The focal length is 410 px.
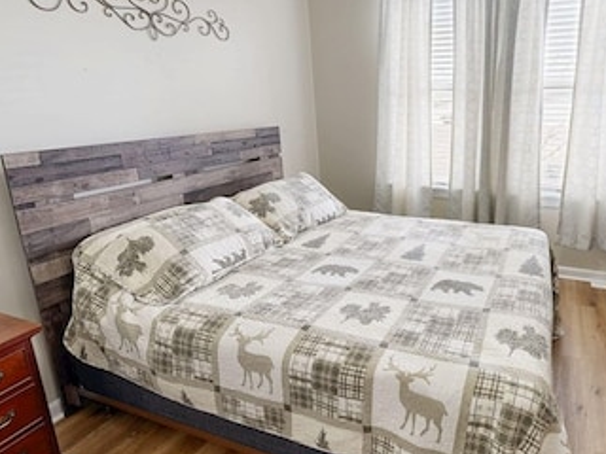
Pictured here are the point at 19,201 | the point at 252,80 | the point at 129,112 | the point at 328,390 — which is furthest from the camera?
the point at 252,80

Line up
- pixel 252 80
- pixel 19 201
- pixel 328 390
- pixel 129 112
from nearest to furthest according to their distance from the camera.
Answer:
1. pixel 328 390
2. pixel 19 201
3. pixel 129 112
4. pixel 252 80

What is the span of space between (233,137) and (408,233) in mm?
1247

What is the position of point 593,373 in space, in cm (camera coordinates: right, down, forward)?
(143, 74, 178)

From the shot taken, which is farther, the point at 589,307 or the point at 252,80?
the point at 252,80

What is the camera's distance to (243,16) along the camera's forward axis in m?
2.74

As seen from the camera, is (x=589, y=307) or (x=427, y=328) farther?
(x=589, y=307)

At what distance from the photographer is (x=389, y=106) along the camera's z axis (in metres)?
3.01

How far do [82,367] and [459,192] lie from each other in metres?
2.33

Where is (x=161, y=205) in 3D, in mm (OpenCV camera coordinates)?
(-656, -132, 2393)

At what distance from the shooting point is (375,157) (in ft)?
10.8

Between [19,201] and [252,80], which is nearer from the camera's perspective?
[19,201]

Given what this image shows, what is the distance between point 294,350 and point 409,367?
39 cm

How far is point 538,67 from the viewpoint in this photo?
2.30 meters

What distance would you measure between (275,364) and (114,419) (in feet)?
3.54

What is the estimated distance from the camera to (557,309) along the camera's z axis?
217 cm

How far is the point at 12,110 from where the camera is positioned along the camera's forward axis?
1931 millimetres

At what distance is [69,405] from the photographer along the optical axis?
7.40ft

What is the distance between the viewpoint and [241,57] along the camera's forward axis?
279cm

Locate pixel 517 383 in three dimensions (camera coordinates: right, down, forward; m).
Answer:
(0.59, 0.43, 1.05)

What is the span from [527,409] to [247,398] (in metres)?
0.91

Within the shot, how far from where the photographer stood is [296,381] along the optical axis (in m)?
1.41

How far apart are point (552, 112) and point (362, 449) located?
2338 millimetres
